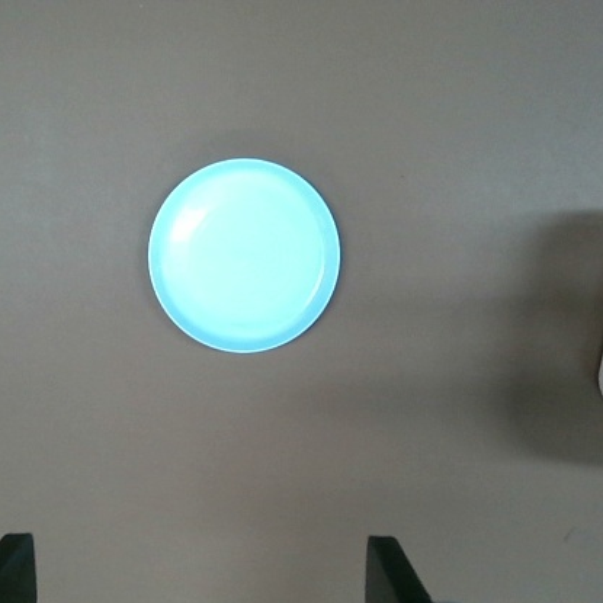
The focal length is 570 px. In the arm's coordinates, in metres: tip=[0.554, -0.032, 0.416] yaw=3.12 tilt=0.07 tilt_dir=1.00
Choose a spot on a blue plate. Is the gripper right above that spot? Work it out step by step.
Blue plate: pixel (246, 250)
Where the gripper would land: (240, 355)
Offset right in the picture: about 0.007 m
Offset up in the picture: about 0.106 m
Picture right, in the arm's axes = (cos(yaw), sin(yaw)) = (cos(3.12), sin(3.12)) = (-1.000, 0.022)
Picture up, in the arm's axes = (-sin(yaw), cos(yaw)) = (-0.022, -1.000)
Move = offset right * picture right + offset up * picture up = 0.007 * (-1.000, 0.022) + 0.106 * (-0.022, -1.000) = (-0.009, -0.106) m
New position = tip + move = (0.554, -0.032) + (-0.009, -0.106) = (0.545, -0.138) m
Length of the move = sqrt((-0.009)^2 + (-0.106)^2) = 0.106 m
Lined up (within 0.02 m)? 0.106 >= 0.02, so no
